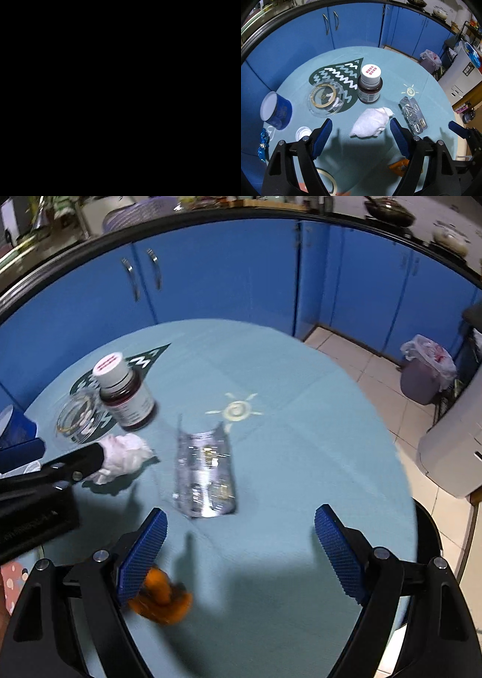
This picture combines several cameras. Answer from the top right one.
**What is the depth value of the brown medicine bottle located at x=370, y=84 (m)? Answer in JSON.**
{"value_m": 0.140}

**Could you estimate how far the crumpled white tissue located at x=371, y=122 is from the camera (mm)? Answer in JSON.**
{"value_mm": 131}

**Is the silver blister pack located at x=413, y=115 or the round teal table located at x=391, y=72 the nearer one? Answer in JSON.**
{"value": "silver blister pack"}

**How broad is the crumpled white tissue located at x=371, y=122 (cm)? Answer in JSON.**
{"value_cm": 4.3}

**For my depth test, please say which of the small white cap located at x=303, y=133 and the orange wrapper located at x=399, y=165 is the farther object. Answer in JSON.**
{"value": "small white cap"}

